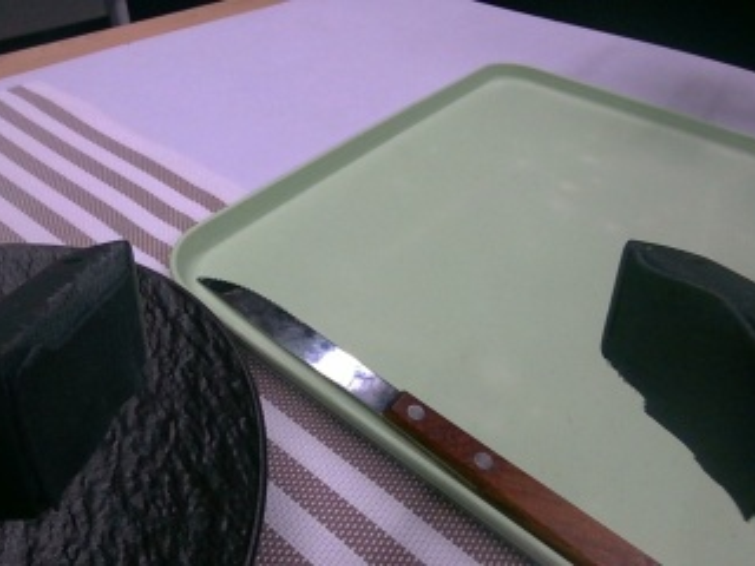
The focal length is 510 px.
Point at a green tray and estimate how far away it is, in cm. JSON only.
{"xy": [435, 241], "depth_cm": 27.2}
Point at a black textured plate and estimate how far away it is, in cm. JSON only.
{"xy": [161, 505], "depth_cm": 15.2}
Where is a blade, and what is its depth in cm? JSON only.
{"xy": [291, 333], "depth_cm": 21.5}
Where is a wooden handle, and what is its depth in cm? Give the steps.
Pixel: (548, 515)
Edges: (503, 513), (527, 478)
Apparent size = sqrt((527 - 503)^2 + (513 - 478)^2) = 42 px
True size: about 1.4 cm
Distance = focal length * true size / apparent size = 510 * 1.4 / 42 = 17.0 cm
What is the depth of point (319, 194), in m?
0.29
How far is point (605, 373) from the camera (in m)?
0.21
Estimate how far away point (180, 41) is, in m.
0.47
